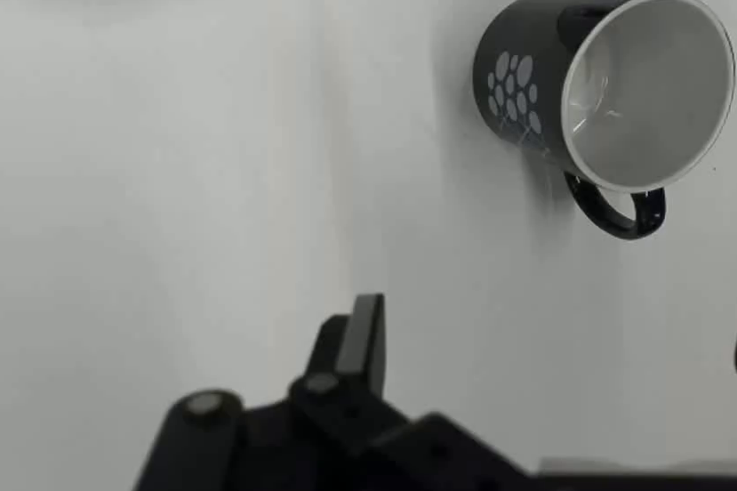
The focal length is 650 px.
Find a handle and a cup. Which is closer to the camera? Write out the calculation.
Handle: pixel (629, 229), depth ~ 32.0 cm
Cup: pixel (602, 63), depth ~ 36.8 cm
Compare the depths: 32.0 < 36.8
Closer: handle
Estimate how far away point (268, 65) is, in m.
0.318
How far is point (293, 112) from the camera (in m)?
0.329
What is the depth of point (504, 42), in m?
0.320
